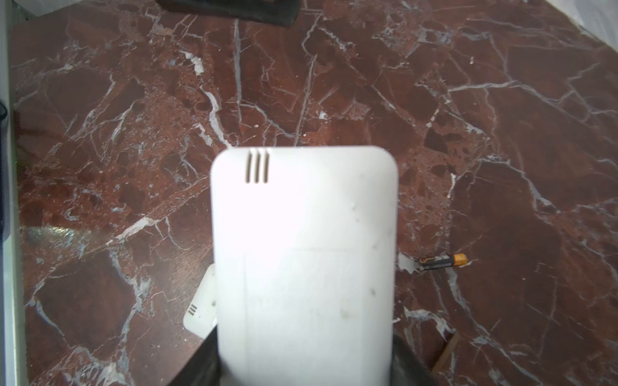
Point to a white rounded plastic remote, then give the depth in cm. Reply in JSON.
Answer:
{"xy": [304, 251], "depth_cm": 6.5}

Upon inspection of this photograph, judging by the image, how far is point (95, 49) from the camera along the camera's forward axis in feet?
1.024

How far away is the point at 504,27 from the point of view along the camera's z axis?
0.950 feet

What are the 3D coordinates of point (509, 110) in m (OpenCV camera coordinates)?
(0.239, -0.091, 0.249)

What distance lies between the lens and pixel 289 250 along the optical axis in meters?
0.065

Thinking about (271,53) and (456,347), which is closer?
(456,347)

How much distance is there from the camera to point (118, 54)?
30.6cm

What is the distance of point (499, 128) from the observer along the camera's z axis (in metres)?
0.242

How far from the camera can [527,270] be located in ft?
0.641

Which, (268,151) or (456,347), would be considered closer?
(268,151)

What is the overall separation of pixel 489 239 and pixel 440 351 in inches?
4.18

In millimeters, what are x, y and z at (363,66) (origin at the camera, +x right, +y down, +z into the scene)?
(81, -154, 279)

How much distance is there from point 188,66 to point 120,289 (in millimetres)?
261

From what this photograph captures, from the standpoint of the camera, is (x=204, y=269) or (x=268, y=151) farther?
(x=204, y=269)

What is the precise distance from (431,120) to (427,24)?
14.9 centimetres

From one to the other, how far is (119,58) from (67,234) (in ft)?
0.756

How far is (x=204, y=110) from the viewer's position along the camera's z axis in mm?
268

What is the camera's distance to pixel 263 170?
2.60 inches
